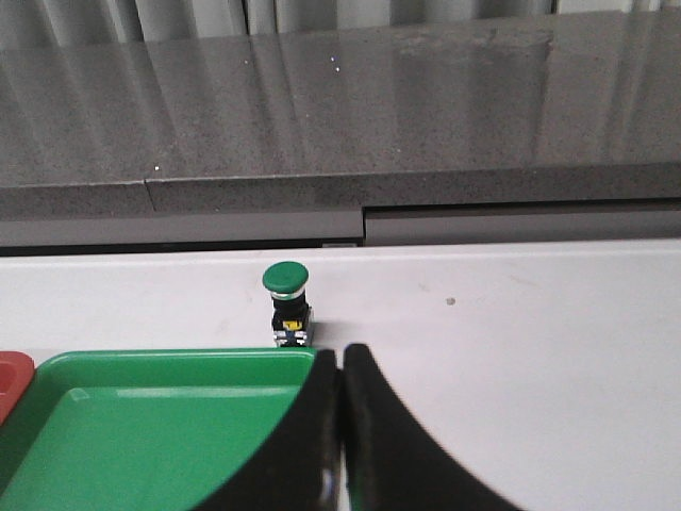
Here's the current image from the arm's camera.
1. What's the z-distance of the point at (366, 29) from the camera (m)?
1.012 metres
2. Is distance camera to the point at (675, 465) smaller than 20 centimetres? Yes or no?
No
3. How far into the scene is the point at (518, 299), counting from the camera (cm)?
49.9 centimetres
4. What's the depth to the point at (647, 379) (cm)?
41.4 centimetres
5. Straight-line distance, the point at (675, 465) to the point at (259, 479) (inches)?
15.5 inches
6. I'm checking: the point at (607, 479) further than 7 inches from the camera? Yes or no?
Yes
